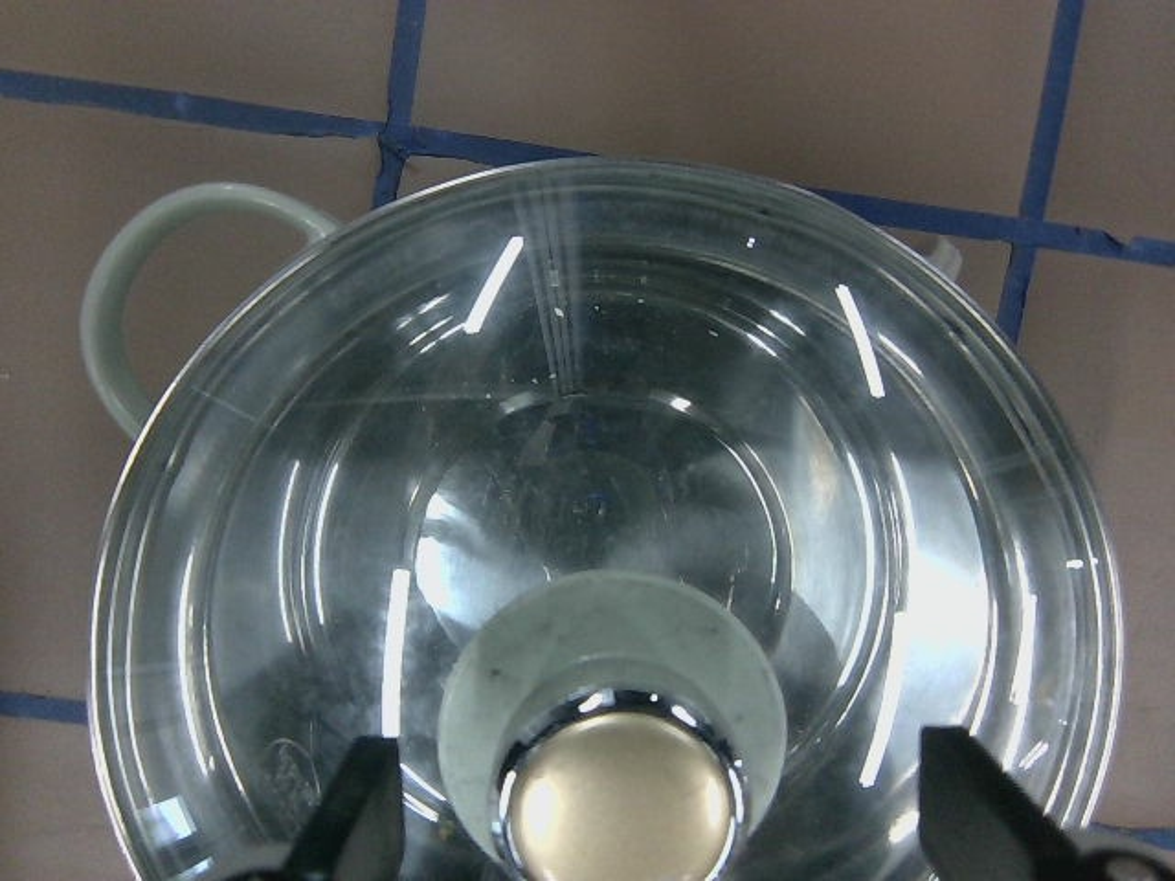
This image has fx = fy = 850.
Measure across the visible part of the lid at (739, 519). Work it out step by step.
Actual size: about 22.0 cm
Edge pixels: (109, 518), (1101, 521)
Size in the image = sqrt((1101 - 109)^2 + (521 - 518)^2) = 992 px
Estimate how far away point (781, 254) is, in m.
0.20
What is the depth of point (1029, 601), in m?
0.20
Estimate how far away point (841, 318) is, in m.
0.20
